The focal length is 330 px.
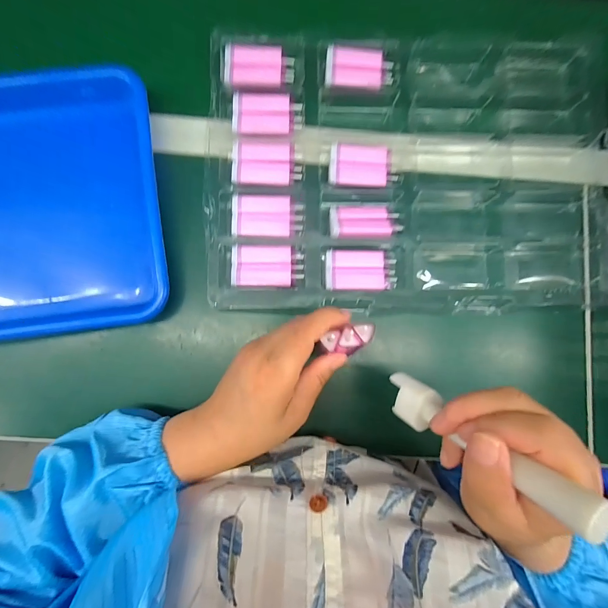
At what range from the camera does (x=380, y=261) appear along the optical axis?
1.070ft

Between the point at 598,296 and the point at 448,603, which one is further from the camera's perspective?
the point at 598,296

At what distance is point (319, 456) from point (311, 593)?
92 millimetres

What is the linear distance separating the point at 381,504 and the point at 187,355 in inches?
8.66

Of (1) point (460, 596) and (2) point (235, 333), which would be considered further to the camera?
(2) point (235, 333)

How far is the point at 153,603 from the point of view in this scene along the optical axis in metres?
0.15

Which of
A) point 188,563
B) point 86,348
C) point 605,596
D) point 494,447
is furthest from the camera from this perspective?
point 86,348

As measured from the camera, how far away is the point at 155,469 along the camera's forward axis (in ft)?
0.78

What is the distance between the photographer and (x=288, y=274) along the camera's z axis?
12.54 inches

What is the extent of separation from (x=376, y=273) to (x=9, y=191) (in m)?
0.42

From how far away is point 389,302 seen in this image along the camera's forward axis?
1.044 feet

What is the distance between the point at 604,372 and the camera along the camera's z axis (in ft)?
1.20

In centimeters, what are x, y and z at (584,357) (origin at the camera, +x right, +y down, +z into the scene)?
(29.9, 5.7, 34.7)

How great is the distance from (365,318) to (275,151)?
194 millimetres

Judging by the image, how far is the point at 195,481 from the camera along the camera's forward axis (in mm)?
248

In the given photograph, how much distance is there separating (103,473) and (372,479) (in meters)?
0.20

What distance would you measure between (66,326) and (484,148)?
465 millimetres

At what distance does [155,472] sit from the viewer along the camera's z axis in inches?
9.37

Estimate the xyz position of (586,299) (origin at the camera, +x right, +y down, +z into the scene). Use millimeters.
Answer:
(304, -5, 350)

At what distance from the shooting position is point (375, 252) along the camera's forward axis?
328 mm

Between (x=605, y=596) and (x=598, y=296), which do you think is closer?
(x=605, y=596)

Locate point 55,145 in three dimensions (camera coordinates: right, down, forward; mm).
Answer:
(-287, -183, 377)

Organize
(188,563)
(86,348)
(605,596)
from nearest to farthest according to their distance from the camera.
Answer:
(188,563) → (605,596) → (86,348)
